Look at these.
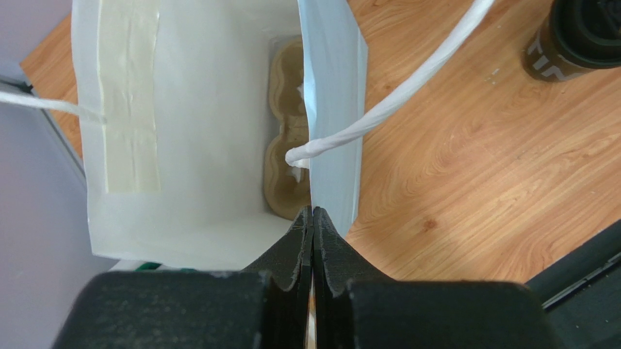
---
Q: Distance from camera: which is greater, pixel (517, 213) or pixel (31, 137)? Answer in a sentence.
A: Pixel (31, 137) is farther.
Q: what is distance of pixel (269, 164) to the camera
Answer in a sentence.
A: Pixel (269, 164) sits about 402 millimeters away.
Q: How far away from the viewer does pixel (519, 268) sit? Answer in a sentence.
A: Pixel (519, 268) sits about 361 millimeters away.
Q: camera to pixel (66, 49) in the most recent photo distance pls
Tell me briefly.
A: Looks like 495 millimeters.
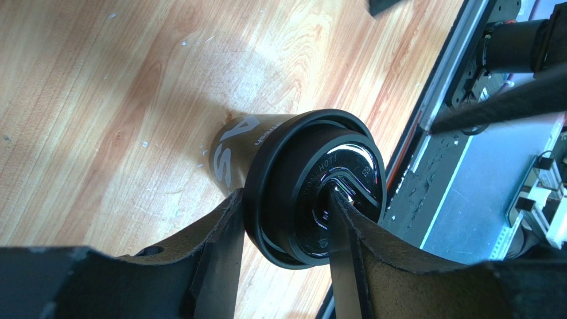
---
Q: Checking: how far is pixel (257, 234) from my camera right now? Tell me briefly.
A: Depth: 128 millimeters.
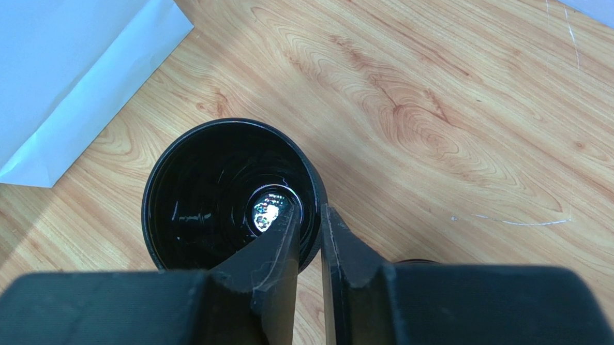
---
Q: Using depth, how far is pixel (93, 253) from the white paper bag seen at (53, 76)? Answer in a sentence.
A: My estimate is 157 millimeters.
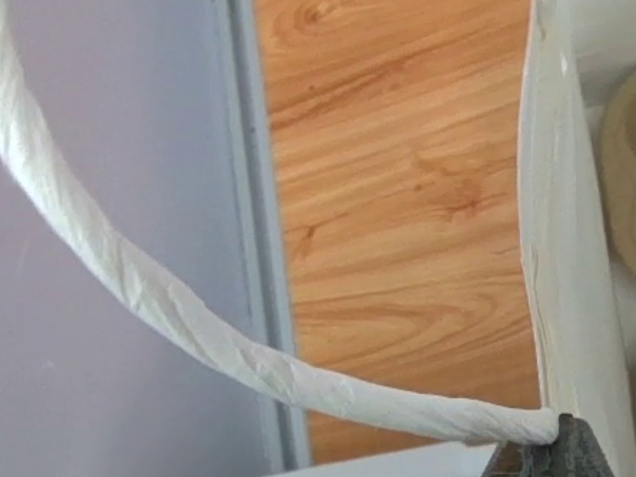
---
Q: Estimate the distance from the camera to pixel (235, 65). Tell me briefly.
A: Maybe 599 millimeters.
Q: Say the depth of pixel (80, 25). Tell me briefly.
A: 544 millimeters.
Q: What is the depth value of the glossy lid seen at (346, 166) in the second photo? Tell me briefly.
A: About 139 millimeters.
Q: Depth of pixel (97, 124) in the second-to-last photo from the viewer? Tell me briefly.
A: About 313 millimeters from the camera.
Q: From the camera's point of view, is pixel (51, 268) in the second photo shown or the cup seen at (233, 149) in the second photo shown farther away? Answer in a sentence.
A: That's the cup seen at (233, 149) in the second photo shown.
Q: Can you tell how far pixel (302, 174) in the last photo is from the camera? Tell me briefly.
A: Roughly 537 millimeters.
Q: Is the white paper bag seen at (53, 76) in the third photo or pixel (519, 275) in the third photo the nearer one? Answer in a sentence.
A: Pixel (519, 275) in the third photo is nearer.
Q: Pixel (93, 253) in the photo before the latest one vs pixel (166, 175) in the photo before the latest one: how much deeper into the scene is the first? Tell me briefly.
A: Looks like 141 millimeters.
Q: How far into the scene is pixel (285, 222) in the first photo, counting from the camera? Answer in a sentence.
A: The camera is 398 millimeters from pixel (285, 222) in the first photo.
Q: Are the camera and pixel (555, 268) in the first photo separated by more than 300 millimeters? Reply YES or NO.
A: YES
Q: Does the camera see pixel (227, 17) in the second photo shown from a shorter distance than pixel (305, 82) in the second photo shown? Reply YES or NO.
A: YES
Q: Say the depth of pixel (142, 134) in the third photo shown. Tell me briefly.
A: Depth: 318 millimeters.
